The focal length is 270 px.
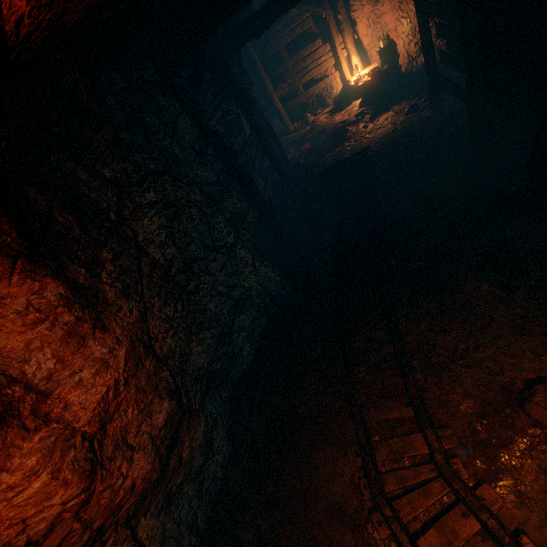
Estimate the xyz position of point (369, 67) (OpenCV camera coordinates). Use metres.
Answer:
(3.70, -7.94, 10.52)

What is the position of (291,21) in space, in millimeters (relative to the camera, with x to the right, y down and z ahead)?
(649, -9318, 10125)

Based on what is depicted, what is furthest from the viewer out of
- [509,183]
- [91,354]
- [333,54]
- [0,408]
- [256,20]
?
[333,54]

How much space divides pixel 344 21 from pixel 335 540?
13.9 metres

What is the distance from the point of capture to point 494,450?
105 inches

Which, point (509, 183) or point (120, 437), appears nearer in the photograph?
point (120, 437)

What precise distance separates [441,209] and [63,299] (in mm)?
5717

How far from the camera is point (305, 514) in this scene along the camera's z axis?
3225 millimetres

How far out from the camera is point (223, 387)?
4.66 metres

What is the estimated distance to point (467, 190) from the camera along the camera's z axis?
16.4ft

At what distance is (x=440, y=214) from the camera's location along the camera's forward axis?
4918mm

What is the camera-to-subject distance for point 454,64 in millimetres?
5164

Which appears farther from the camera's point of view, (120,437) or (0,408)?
(120,437)

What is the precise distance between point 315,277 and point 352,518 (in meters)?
3.64

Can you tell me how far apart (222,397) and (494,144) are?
20.7 feet

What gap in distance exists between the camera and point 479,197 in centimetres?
461

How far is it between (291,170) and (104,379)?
8.74m

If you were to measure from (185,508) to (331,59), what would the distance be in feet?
46.0

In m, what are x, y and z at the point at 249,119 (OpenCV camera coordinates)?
(-0.65, -4.10, 7.26)

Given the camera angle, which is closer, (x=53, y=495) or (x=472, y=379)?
(x=53, y=495)

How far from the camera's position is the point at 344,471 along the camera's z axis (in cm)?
322

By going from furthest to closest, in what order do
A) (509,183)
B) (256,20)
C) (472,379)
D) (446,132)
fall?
1. (446,132)
2. (256,20)
3. (509,183)
4. (472,379)

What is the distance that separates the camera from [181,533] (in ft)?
10.4
